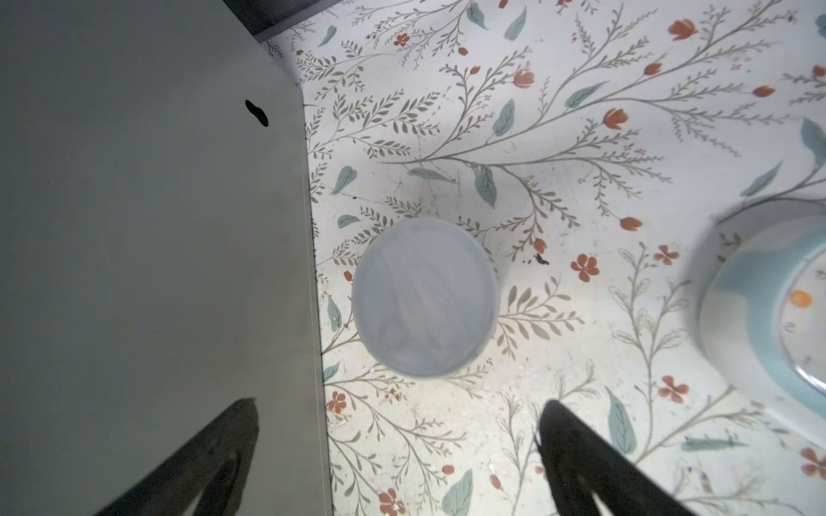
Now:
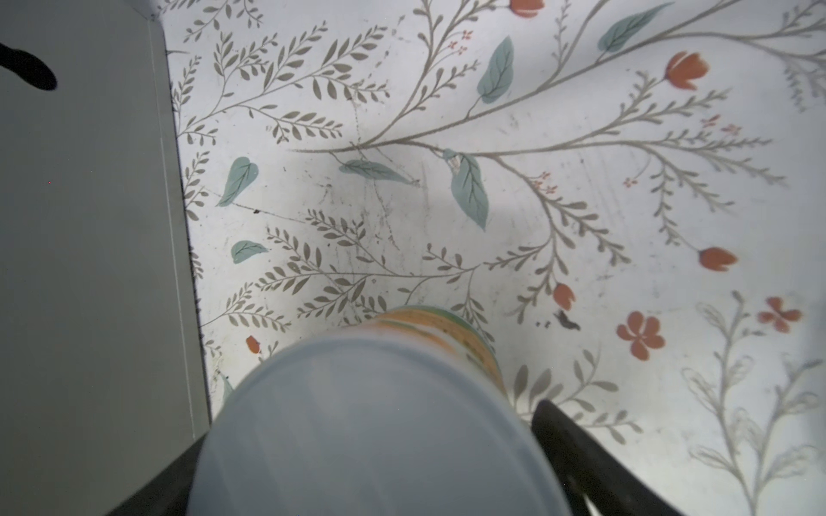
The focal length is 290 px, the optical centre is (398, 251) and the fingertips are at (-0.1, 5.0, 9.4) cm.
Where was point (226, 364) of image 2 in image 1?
[330, 288]
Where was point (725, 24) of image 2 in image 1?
[638, 93]
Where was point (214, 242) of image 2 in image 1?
[327, 216]
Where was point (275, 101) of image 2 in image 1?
[369, 134]
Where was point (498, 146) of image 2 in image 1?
[504, 160]
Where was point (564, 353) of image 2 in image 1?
[539, 278]
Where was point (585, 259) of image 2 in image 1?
[553, 224]
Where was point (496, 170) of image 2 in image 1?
[502, 174]
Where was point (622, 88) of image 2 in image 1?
[578, 128]
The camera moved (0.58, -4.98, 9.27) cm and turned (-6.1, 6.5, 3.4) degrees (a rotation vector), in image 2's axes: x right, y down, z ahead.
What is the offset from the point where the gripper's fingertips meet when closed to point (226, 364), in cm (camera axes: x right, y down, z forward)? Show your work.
In image 1: (330, 288)
Lens distortion: small
Corrected for the turn = (330, 288) rotated by (6.1, -6.5, -3.4) degrees = (296, 263)
Disparity in y = 263 - 364 = -101 px
Pixels from centre = 263 - 251 = 12 px
Depth = (focal length × move down - pixels from centre × move ahead) / disparity = (290 × (-4.98) - 12 × 9.27) / (-101) = (-1444.2 - 111.24) / (-101) = -1555.44 / (-101) = 15.4 cm
Right of the camera ≈ -9.1 cm
Down from the camera ≈ 5.6 cm
From the fingertips = (right, down, depth) - fingertips = (-9.1, 5.6, 15.4) - (-0.1, 5.0, 9.4) = (-9.0, 0.6, 6.0) cm
Between the fingers? no
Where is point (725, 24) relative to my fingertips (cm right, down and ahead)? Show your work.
In image 1: (638, 93)
Lens distortion: small
Corrected for the turn = (638, 93) rotated by (6.1, -6.5, -3.4) degrees = (590, 53)
Disparity in x = 590 - 725 = -135 px
Pixels from centre = 590 - 398 = 192 px
Depth = (focal length × move right - pixels from centre × move ahead) / disparity = (290 × 0.58 - 192 × 9.27) / (-135) = (168.2 - 1779.84) / (-135) = -1611.64 / (-135) = 11.9 cm
Right of the camera ≈ 13.5 cm
Down from the camera ≈ -8.7 cm
From the fingertips = (right, down, depth) - fingertips = (13.5, -8.7, 11.9) - (-0.1, 5.0, 9.4) = (13.6, -13.7, 2.5) cm
Between the fingers? no
